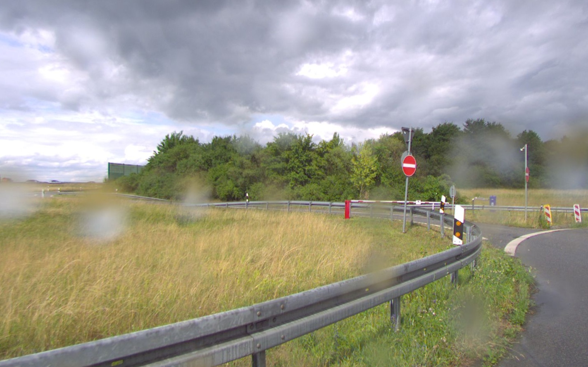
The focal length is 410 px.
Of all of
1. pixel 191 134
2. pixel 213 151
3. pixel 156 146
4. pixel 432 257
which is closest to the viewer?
pixel 432 257

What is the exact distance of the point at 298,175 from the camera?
4834cm

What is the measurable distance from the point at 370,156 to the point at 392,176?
18.3 feet

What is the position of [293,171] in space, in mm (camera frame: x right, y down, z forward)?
(-17, -1325, 48592)

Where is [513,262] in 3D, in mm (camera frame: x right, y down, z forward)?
(3917, 1361, 7324)

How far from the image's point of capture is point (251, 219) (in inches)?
890

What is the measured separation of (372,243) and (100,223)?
15766 millimetres

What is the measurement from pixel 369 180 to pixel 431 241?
1354 inches

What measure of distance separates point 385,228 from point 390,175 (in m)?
31.4

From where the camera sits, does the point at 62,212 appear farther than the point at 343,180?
No

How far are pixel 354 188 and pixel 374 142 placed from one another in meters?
9.18

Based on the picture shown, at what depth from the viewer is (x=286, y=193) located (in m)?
46.9

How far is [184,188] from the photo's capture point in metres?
55.3

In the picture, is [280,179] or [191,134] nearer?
[280,179]

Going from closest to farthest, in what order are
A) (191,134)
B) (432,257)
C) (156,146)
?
(432,257) < (156,146) < (191,134)

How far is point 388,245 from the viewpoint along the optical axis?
12305 millimetres

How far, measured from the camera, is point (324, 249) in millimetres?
11051

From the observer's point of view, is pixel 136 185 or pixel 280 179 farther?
pixel 136 185

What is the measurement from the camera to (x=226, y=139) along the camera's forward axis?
2561 inches

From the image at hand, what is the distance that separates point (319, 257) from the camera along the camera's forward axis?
1034cm

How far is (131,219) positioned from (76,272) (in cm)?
1765

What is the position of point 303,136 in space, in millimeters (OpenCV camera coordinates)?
(1230, -5530, 49862)

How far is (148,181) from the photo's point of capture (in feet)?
192
